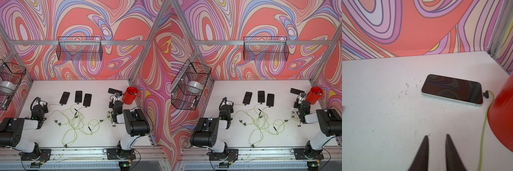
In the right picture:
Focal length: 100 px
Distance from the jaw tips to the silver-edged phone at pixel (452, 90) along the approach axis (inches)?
5.8 inches
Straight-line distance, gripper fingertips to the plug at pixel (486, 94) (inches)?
7.3 inches
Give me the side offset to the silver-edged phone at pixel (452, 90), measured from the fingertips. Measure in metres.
Right 0.034 metres
